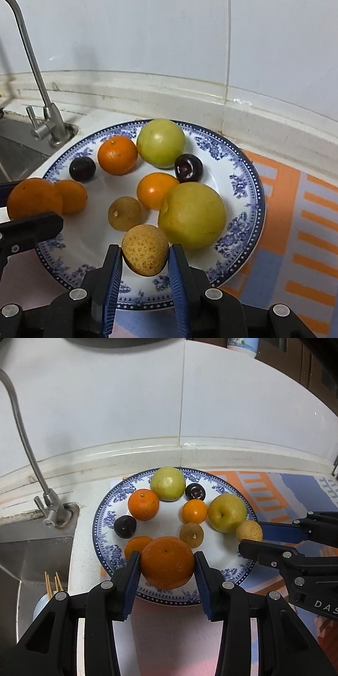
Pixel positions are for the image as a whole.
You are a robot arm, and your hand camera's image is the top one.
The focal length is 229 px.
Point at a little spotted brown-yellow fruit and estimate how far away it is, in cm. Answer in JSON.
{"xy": [145, 255], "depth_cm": 11.1}
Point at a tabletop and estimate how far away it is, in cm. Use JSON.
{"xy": [308, 201], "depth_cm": 18.5}
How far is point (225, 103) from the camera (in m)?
0.240
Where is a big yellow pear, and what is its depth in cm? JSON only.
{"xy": [191, 214], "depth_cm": 14.7}
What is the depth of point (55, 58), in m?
0.340
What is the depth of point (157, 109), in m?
0.295
